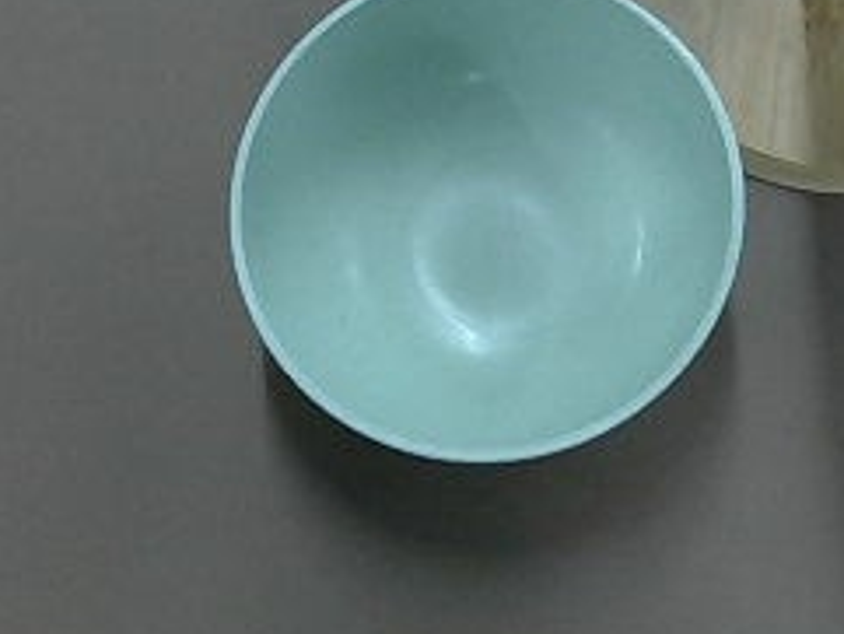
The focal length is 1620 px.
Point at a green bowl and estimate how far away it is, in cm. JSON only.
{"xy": [488, 204], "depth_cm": 47.7}
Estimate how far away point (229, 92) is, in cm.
49.9
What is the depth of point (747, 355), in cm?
47.0
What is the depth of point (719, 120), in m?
0.427
